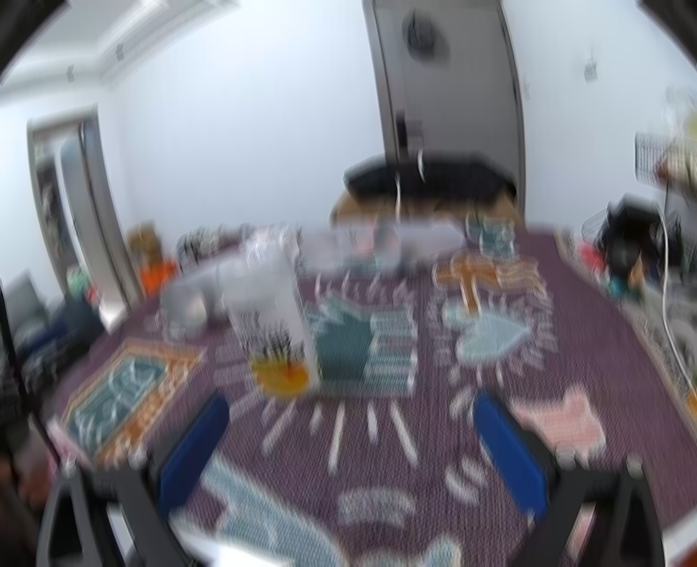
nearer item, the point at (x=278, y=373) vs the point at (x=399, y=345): The point at (x=278, y=373)
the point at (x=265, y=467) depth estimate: 182 millimetres
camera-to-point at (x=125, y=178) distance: 2066 millimetres
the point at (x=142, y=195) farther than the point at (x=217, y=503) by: 1973 millimetres
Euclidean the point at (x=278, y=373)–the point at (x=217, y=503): 120 millimetres
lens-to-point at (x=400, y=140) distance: 1619 millimetres
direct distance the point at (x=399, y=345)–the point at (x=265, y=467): 181 millimetres
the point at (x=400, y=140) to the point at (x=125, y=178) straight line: 2498 millimetres
